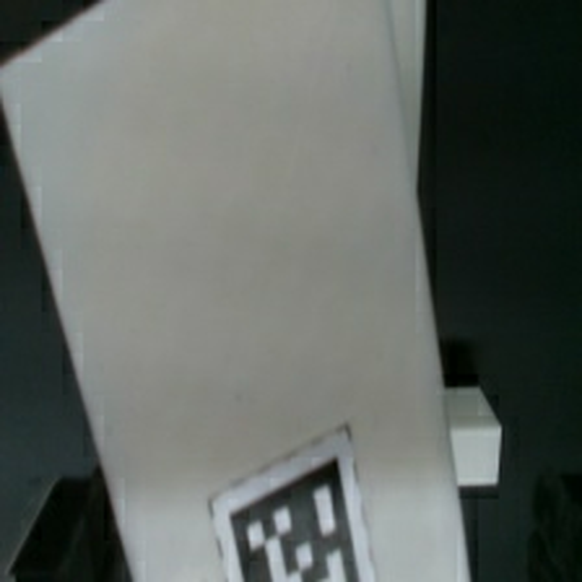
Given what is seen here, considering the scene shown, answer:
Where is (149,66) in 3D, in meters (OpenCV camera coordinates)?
(-0.022, -0.019, 0.063)

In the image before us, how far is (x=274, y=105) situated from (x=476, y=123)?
0.666ft

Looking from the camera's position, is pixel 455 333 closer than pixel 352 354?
No

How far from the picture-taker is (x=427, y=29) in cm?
22.5

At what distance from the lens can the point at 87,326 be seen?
0.069 metres

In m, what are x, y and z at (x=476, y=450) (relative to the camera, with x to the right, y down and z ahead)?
(0.104, 0.053, 0.235)

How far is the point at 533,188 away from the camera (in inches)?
9.48

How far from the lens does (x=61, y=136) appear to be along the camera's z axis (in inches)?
2.55

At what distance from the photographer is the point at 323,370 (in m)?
0.071

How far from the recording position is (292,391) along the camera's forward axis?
72mm

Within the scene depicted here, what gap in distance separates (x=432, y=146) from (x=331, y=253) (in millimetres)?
187

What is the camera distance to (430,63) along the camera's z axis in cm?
22.8

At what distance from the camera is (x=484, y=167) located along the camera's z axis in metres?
0.238

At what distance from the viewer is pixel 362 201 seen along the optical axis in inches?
2.64

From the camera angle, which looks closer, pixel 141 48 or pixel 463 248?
pixel 141 48

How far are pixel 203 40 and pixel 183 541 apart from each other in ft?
0.162

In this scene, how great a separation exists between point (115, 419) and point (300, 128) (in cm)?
4.2

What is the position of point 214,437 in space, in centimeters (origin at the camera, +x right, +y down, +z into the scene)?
(-1.4, 1.5, 7.2)

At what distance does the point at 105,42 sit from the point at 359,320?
4.7 cm

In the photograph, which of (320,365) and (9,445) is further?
(9,445)
